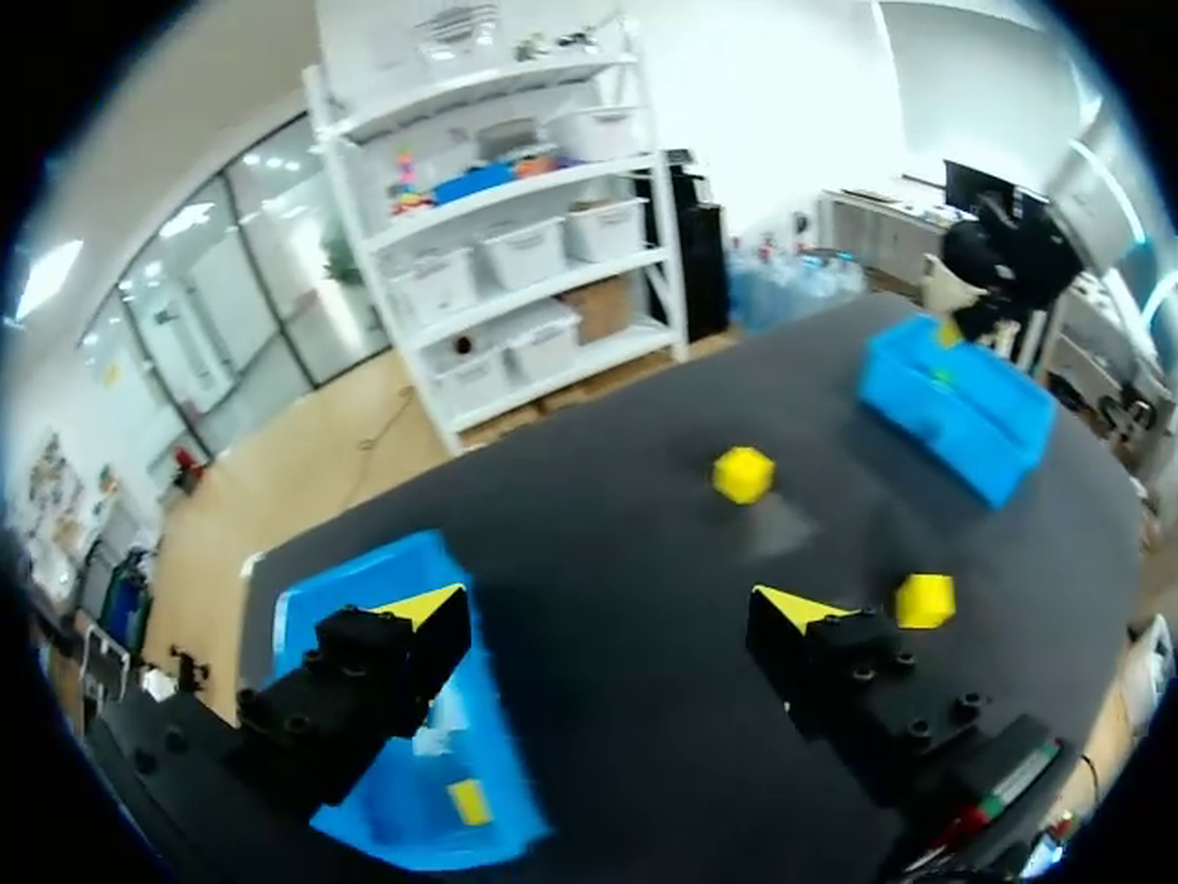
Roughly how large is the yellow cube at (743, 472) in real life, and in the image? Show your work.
Actual size: about 4.7 cm
Edges: (726, 496), (759, 452)
Size in pixels = sqrt((759 - 726)^2 + (496 - 452)^2) = 55 px
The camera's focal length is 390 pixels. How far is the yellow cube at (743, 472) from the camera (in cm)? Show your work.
Depth = focal length * actual size / size in pixels = 390 * 4.7 / 55 = 33.3 cm
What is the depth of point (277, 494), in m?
1.624
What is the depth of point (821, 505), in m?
0.297
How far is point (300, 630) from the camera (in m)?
0.222
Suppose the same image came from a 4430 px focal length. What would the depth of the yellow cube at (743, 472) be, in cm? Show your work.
Depth = focal length * actual size / size in pixels = 4430 * 4.7 / 55 = 378.6 cm
